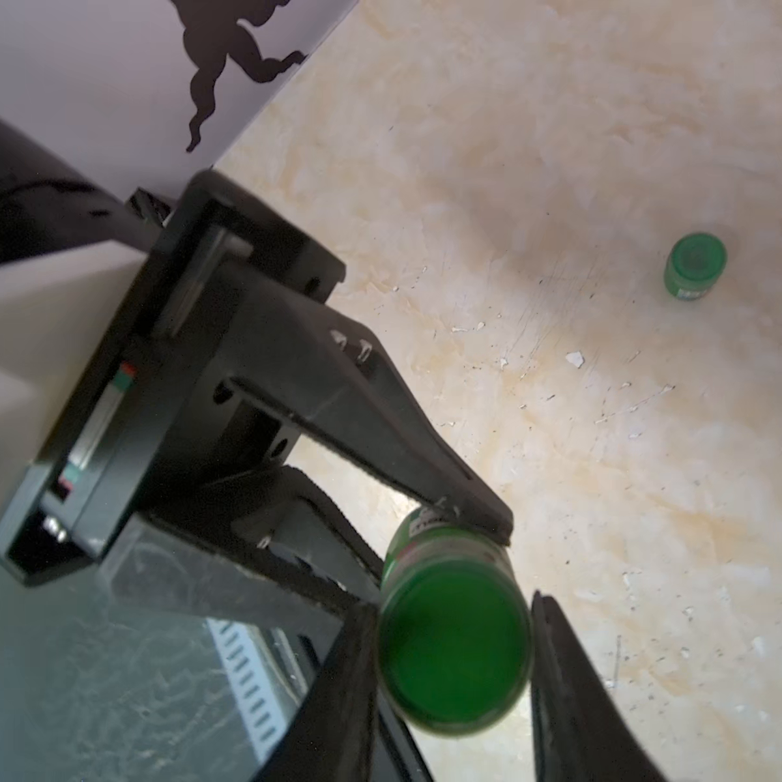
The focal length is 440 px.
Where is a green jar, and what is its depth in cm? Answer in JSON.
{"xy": [456, 625], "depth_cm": 8.8}
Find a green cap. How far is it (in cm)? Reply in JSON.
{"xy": [699, 256], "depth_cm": 28.4}
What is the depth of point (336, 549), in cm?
13.0
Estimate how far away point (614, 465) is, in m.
0.311
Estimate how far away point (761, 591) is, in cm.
27.0
